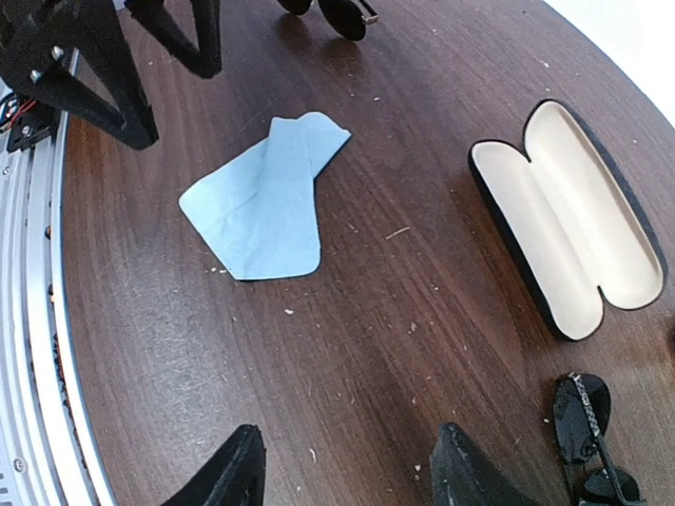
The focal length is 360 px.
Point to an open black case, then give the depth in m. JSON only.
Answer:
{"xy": [570, 211], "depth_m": 0.229}

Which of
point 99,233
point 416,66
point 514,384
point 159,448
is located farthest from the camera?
point 416,66

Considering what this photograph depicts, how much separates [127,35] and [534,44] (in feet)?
1.703

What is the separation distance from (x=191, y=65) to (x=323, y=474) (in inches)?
9.93

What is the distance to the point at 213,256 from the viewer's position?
0.740ft

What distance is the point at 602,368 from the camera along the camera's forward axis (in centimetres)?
20.2

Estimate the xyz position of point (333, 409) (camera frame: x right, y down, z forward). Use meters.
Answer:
(-0.005, 0.091, 0.191)

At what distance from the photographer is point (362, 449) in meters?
0.181

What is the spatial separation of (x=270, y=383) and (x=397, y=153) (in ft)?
0.614

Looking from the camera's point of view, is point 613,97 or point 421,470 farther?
point 613,97

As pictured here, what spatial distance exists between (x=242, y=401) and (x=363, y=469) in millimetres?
80

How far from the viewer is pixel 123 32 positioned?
34.5 centimetres

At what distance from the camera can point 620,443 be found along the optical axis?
0.178 metres

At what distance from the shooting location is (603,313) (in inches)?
8.62

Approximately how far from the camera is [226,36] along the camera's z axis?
0.331 meters

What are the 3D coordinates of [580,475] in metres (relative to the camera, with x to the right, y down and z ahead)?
(0.160, 0.152, 0.170)

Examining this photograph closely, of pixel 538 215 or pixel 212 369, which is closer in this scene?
pixel 212 369

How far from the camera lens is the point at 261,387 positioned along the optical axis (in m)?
0.194
